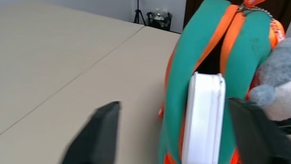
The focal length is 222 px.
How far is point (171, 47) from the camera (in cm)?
68.8
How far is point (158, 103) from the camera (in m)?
0.478
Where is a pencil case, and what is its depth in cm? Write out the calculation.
Location: (203, 123)
Endpoints: (185, 120), (222, 124)
Size in the image = sqrt((222 - 185)^2 + (124 - 120)^2) = 37 px
Physical size ≈ 3.0 cm
Distance from the camera = focal length * physical size / size in the image = 222 * 3.0 / 37 = 18.0 cm
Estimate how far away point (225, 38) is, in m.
0.208
